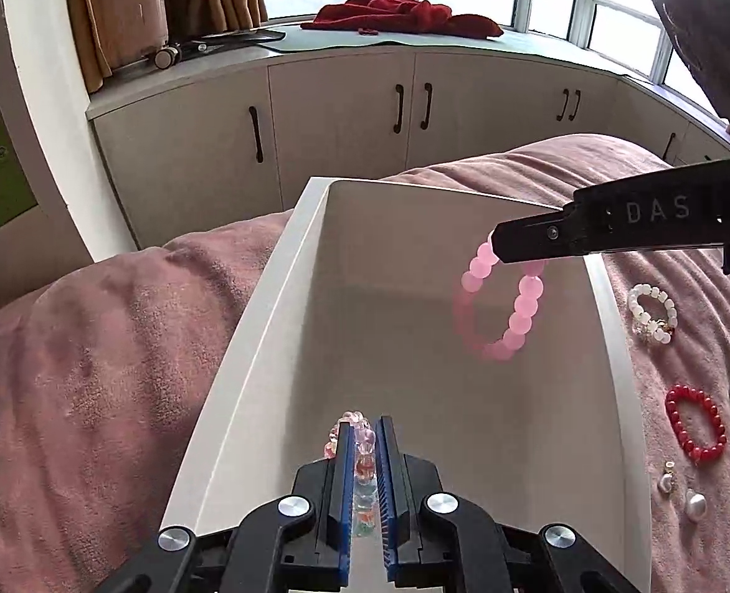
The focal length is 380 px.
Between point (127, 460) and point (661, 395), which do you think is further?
point (661, 395)

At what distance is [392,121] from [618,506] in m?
0.925

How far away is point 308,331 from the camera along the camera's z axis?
222 mm

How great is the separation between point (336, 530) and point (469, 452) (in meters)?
0.173

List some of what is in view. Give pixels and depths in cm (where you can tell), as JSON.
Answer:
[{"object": "pink bead bracelet", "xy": [502, 304]}, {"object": "clear-and-pink beaded bracelet", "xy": [360, 453]}, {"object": "red bead bracelet", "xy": [695, 422]}, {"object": "white open box", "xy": [254, 342], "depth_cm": 15.8}]

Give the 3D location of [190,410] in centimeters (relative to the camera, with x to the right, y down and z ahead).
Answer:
(-11.5, 7.3, 22.5)

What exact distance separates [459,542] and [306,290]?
17.0cm

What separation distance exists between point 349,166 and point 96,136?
0.590 m

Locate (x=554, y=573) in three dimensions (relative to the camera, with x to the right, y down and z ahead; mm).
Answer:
(35, 49, 50)

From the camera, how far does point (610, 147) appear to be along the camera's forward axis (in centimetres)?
51.0

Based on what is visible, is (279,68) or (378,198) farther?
(279,68)

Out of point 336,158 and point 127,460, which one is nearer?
point 127,460

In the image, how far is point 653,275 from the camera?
31.6cm

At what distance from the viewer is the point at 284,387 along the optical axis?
0.632ft

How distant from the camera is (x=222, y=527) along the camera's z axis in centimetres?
12.1

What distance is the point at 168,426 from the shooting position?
0.710 ft

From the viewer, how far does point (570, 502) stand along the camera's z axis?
0.488 ft

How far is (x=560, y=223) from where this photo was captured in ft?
0.440
